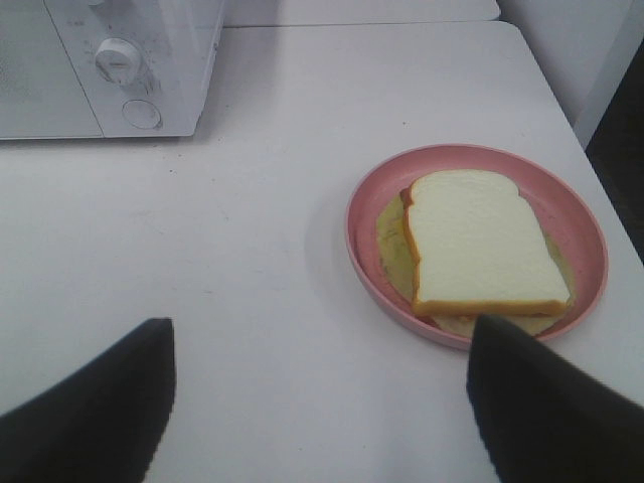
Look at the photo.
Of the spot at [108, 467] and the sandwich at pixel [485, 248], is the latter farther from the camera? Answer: Yes.
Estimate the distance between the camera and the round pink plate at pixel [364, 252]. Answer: 42.7 centimeters.
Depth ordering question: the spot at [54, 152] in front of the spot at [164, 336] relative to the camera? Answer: No.
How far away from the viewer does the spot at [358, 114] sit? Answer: 56.9 centimeters.
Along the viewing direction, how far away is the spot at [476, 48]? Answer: 65.3 centimeters.
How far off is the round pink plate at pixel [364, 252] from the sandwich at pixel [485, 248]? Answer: 9.8 centimeters.
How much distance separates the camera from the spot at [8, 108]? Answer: 49.3 centimeters.
